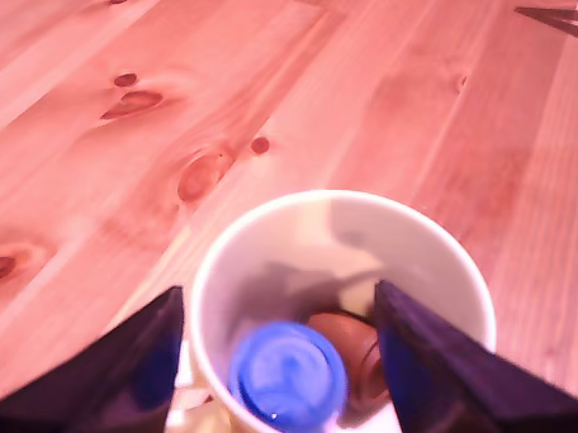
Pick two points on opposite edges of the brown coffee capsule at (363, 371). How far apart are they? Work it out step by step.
True size ~ 3.7 cm
Edge pixels: (334, 313), (381, 405)
Apparent size = sqrt((381 - 334)**2 + (405 - 313)**2) = 103 px
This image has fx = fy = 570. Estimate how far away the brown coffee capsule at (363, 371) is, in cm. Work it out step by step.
Distance from the camera = focal length * true size / apparent size = 570 * 3.7 / 103 = 20.5 cm
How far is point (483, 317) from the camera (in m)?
0.156
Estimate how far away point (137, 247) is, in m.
0.276
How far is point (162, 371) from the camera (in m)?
0.109
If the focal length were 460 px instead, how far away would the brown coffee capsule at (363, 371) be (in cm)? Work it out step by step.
Distance from the camera = focal length * true size / apparent size = 460 * 3.7 / 103 = 16.5 cm
